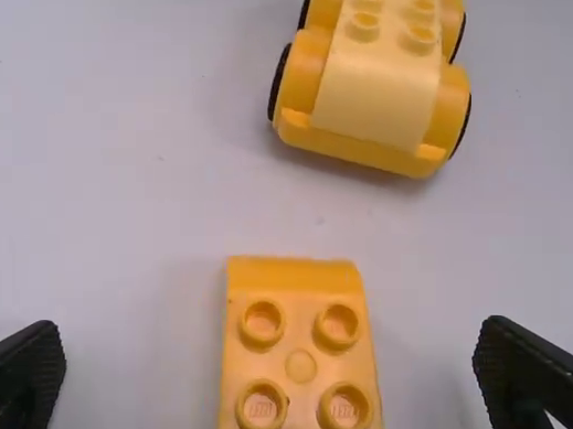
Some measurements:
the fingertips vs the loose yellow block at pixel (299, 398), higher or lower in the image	higher
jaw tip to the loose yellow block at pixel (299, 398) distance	1.5 centimetres
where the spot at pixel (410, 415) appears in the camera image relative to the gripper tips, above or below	below
